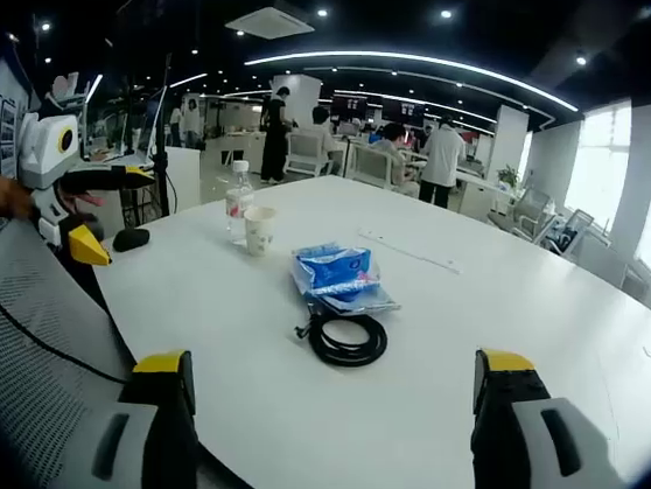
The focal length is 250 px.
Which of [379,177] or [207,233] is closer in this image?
[207,233]

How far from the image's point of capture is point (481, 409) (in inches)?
2.45

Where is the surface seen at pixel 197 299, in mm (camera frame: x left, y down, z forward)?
(203, 86, 345)

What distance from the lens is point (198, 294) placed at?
1.171 feet

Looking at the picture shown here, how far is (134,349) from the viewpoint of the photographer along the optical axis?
0.749 feet

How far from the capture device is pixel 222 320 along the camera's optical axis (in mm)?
318

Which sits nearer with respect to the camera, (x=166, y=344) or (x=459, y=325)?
(x=166, y=344)

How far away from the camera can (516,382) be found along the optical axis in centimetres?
6.1

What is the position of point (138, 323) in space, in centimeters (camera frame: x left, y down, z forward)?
(27.4, 11.3, 26.8)

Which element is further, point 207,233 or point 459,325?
point 207,233

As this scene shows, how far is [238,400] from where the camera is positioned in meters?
0.214

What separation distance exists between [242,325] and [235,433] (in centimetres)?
16.2

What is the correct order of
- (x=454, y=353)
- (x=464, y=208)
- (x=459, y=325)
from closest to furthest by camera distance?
1. (x=454, y=353)
2. (x=459, y=325)
3. (x=464, y=208)

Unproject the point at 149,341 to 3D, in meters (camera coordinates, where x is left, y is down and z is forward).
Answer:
(0.237, 0.128, 0.249)

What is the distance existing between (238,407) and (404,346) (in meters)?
0.238

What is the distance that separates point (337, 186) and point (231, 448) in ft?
3.799

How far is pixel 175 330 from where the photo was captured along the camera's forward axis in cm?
27.9

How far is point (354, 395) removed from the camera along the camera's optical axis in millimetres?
242

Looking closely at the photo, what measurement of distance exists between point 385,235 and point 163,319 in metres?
0.591

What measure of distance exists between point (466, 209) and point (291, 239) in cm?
285.7

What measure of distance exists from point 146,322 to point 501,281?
2.543ft

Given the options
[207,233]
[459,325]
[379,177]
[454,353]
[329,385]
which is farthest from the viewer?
[379,177]

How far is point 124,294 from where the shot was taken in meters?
0.307
